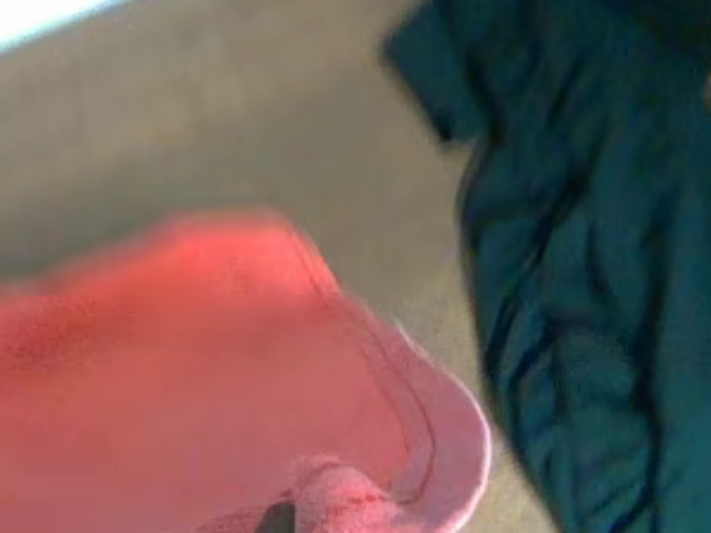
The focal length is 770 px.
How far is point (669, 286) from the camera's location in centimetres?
45.2

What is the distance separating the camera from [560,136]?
50.0cm

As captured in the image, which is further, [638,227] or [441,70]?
[441,70]

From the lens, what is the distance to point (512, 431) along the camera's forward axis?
17.34 inches

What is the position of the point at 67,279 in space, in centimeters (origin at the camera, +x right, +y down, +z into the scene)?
(-18.3, 0.8, 48.3)

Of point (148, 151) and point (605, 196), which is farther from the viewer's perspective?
point (148, 151)

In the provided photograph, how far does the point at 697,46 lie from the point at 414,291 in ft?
0.830

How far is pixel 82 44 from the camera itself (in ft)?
1.863

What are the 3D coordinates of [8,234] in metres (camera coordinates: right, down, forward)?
(-0.237, -0.022, 0.513)

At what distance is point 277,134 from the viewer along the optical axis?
0.529m

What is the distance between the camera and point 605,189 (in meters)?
0.481

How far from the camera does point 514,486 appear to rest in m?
0.437

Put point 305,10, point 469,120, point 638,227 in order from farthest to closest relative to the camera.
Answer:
point 305,10 > point 469,120 > point 638,227

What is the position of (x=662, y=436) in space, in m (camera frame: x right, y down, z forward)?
(0.162, 0.090, 0.417)

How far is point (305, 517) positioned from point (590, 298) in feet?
1.311

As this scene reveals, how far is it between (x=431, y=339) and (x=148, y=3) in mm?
335

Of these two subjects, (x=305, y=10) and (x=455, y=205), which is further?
(x=305, y=10)

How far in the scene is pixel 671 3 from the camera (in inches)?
20.91

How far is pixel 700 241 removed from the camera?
1.542 ft

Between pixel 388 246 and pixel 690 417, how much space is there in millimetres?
198

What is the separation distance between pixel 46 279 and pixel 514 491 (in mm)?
321

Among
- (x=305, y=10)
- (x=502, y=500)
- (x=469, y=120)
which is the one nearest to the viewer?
(x=502, y=500)

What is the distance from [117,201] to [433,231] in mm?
214
